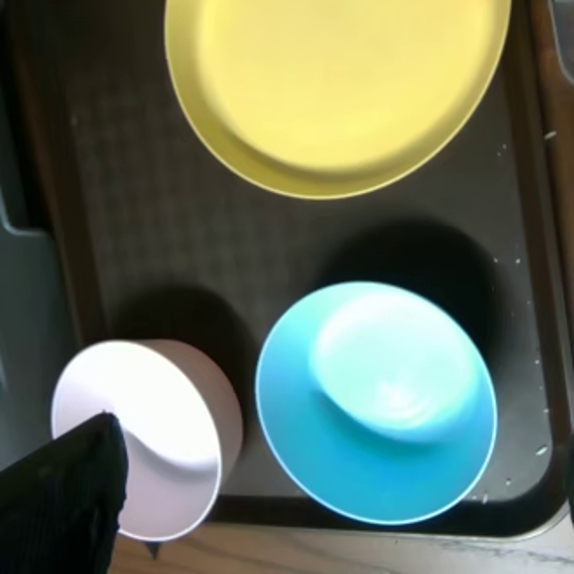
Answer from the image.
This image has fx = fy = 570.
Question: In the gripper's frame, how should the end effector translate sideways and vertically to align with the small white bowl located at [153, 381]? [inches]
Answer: It's 4.6 in to the left and 5.7 in down in the gripper's frame.

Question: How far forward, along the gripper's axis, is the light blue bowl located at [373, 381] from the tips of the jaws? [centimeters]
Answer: Approx. 18.6 cm.

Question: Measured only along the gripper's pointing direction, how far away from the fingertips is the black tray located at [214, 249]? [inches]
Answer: Around 9.5 in forward.

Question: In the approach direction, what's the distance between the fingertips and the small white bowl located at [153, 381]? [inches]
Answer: 8.5 in along the approach axis.

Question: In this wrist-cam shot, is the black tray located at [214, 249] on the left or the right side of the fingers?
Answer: The black tray located at [214, 249]? left.

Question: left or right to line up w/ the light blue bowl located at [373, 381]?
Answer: Should be right.

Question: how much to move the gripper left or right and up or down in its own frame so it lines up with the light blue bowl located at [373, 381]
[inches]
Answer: The sideways and vertical offset from the gripper's axis to the light blue bowl located at [373, 381] is 0.7 in to the right and 4.8 in down.

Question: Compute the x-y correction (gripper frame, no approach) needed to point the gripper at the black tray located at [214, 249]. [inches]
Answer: To line the gripper up with the black tray located at [214, 249] in its own frame, it should move 3.0 in to the left and 2.6 in down.

